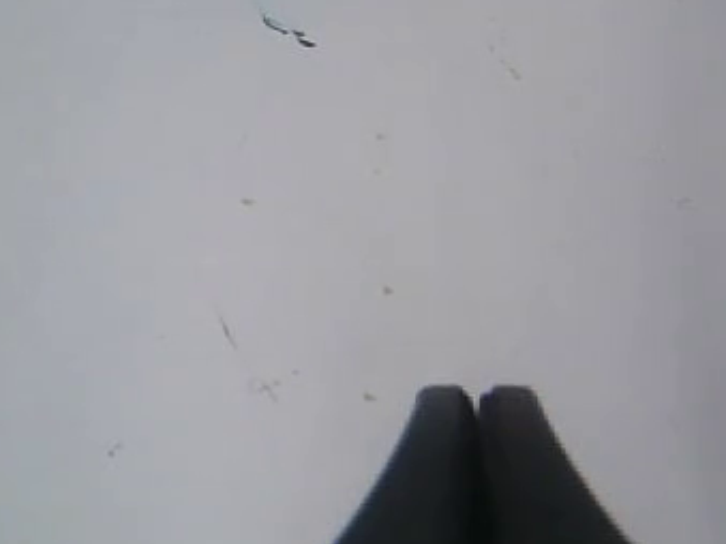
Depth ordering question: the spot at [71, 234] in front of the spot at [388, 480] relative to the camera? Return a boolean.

False

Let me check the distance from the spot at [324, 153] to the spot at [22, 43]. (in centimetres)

7.7

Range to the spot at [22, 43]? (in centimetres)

25.3

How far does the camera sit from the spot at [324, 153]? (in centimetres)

23.8

